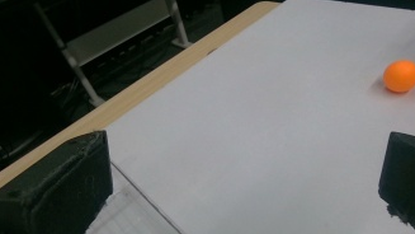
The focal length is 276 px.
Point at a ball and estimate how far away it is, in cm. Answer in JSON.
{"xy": [401, 76], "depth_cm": 33.4}
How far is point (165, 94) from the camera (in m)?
0.460
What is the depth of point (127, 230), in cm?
28.9
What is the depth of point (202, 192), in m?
0.306
